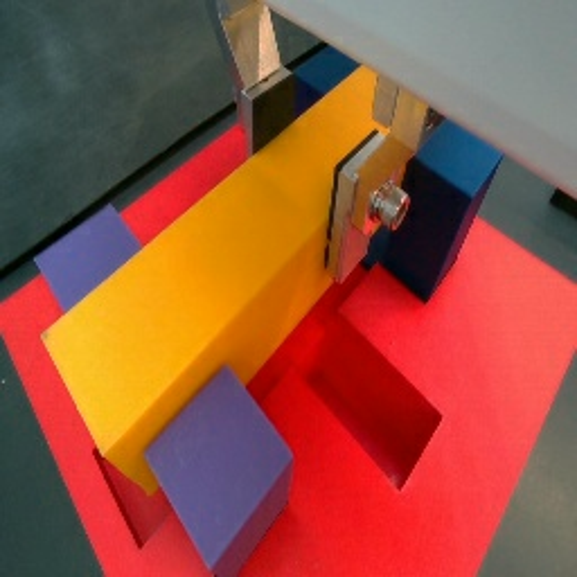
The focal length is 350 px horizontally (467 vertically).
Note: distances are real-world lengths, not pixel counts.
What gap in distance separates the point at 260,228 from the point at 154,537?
0.330ft

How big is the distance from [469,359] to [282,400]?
91mm

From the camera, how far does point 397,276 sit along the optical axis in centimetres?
19.1

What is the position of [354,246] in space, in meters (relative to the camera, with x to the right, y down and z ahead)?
(0.026, -0.012, 0.128)

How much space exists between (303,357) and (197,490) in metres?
0.10

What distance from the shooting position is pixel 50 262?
0.13 meters

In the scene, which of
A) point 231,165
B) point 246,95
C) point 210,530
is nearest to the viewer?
point 210,530

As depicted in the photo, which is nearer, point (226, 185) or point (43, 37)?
point (226, 185)

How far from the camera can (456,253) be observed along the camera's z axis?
18.2cm

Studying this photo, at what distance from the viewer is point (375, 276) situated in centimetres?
19.3

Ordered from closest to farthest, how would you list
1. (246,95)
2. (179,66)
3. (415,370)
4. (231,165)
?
(246,95)
(415,370)
(231,165)
(179,66)

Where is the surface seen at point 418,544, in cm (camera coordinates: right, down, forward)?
(5.2, 7.3, 13.5)

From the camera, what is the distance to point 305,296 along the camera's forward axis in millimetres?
136

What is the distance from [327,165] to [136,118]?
248 mm

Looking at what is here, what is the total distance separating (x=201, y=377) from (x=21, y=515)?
0.550 feet

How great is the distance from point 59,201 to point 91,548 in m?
0.20

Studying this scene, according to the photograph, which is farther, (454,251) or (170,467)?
(454,251)

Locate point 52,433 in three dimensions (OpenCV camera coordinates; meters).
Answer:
(-0.104, 0.049, 0.159)

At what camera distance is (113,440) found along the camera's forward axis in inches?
3.38

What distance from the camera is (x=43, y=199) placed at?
28.2cm

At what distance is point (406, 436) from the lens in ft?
0.61

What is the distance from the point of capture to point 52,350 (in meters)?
0.10
